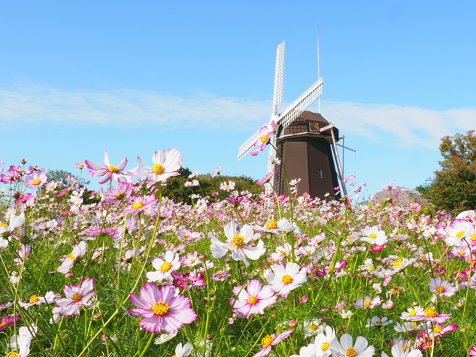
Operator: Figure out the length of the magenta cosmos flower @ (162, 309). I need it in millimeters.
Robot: Around 85mm
